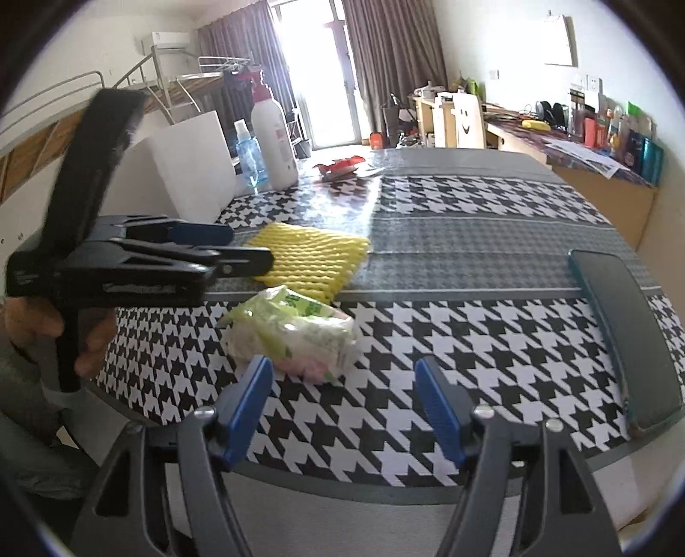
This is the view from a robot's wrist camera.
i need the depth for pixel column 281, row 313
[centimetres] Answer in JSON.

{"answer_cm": 14.7}

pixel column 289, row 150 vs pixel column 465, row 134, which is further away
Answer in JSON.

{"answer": "pixel column 465, row 134"}

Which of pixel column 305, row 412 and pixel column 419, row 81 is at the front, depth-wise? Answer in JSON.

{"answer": "pixel column 305, row 412"}

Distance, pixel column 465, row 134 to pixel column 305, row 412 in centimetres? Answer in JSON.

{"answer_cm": 120.0}

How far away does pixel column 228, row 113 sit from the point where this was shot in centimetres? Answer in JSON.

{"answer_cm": 297.6}

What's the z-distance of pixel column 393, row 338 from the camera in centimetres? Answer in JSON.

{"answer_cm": 15.2}

